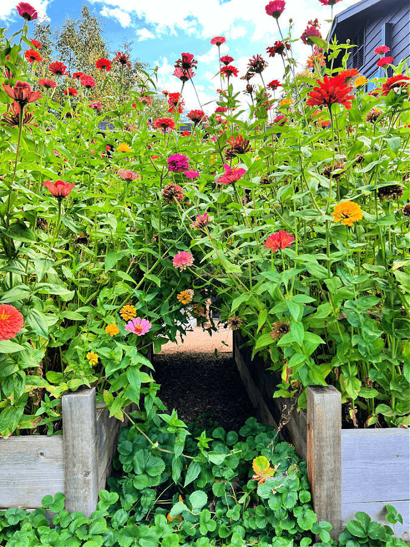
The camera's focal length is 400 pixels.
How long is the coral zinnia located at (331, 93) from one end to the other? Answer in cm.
My estimate is 10.0 cm.

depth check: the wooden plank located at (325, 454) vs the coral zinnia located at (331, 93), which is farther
The wooden plank, I'd say.

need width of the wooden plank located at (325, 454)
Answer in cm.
That'd be about 8.5 cm.

